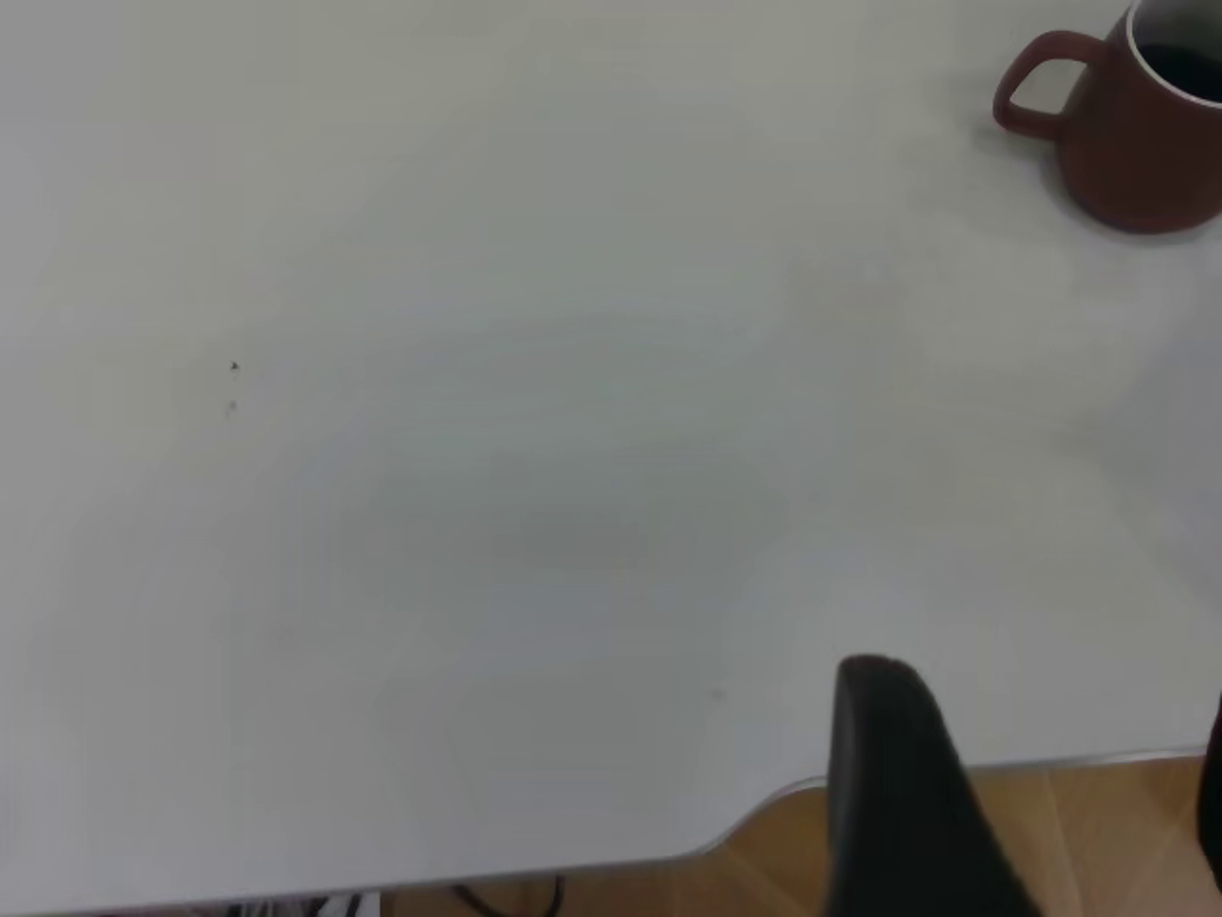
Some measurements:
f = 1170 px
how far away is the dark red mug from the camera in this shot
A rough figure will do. ~522mm
